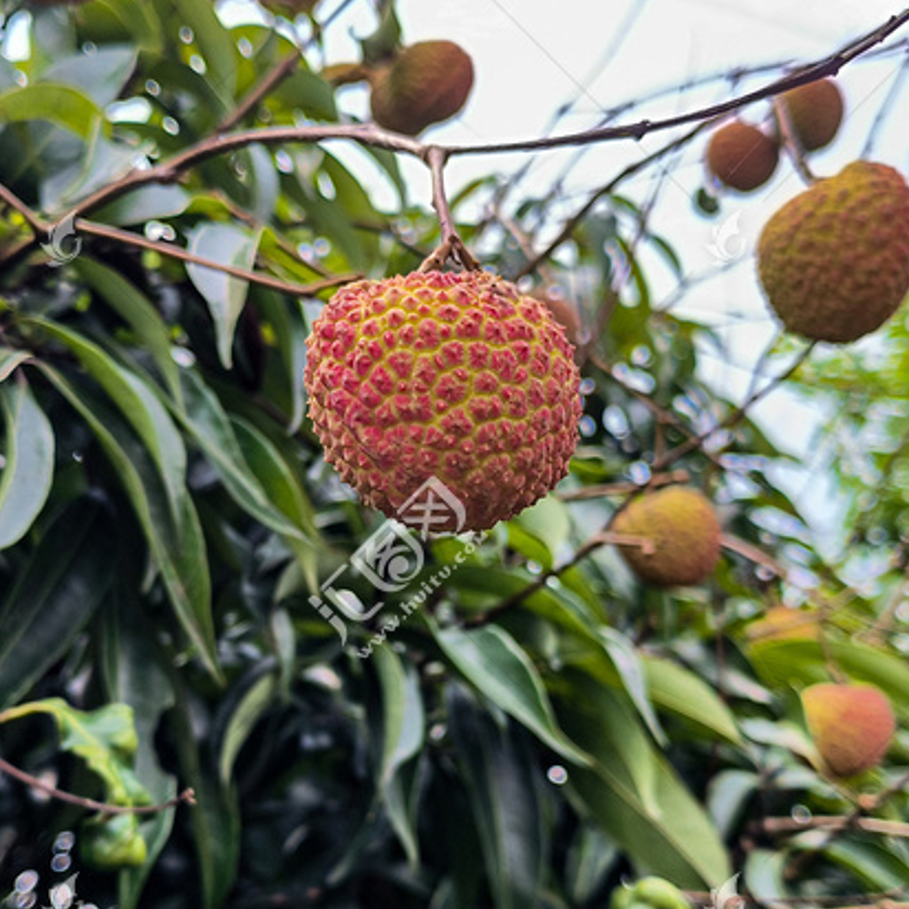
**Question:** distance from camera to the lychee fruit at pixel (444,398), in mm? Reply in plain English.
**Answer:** Maybe 197 mm.

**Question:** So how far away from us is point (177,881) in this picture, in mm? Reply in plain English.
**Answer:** Estimated at 419 mm.

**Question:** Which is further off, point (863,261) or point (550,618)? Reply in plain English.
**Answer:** Looks like point (550,618).

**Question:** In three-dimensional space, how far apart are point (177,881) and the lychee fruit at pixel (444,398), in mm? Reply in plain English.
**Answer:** Best guess: 260 mm.

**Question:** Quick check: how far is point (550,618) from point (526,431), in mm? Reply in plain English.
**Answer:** That's roughly 210 mm.

